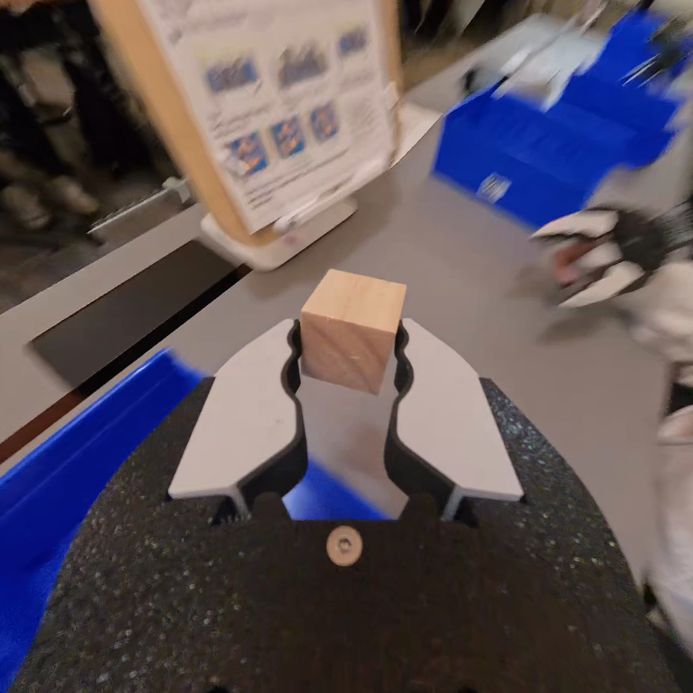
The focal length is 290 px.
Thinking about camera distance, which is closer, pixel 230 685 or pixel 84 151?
pixel 230 685

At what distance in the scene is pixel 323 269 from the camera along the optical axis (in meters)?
0.454

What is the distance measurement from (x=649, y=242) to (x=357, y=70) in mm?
411

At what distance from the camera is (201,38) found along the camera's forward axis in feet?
0.808

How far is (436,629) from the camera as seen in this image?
40 millimetres

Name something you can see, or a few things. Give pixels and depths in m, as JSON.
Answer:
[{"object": "plain wood cube", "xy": [351, 330], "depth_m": 0.115}, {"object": "table", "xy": [469, 300], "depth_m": 0.452}]

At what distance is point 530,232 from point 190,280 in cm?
59.8

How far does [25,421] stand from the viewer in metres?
0.309

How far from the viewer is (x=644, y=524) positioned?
12.48 inches

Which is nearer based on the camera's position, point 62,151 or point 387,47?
point 387,47

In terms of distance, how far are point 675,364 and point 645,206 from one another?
0.403 meters

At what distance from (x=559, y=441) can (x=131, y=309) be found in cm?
57.2

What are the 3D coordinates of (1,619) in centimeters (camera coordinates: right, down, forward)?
(-24.3, 19.2, 20.5)

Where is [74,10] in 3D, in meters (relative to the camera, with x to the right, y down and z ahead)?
(-0.918, -1.133, 0.980)

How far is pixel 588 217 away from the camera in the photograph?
0.350 metres

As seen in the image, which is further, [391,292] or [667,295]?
[667,295]

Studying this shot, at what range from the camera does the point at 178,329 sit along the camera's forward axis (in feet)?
1.244

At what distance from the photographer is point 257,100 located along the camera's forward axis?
292 millimetres
